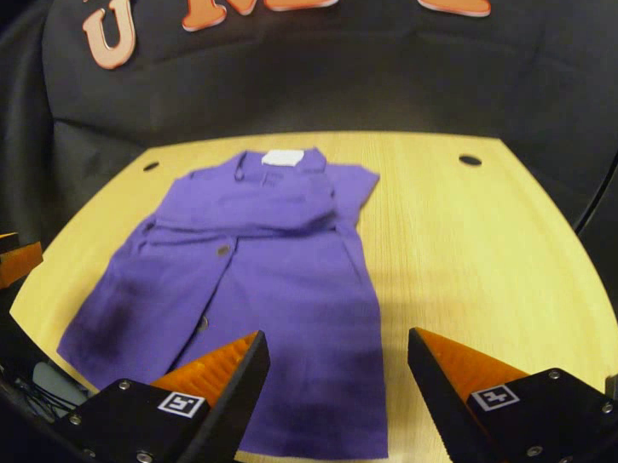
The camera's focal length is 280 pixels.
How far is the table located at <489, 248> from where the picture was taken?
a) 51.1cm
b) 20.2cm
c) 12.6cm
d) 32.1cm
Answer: d)
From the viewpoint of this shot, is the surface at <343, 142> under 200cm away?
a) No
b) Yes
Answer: b)
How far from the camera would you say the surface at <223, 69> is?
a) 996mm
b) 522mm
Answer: b)
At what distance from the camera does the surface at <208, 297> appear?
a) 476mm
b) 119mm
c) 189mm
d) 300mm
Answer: d)
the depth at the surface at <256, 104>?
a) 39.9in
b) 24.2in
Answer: b)
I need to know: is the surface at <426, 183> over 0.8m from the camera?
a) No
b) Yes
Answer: a)
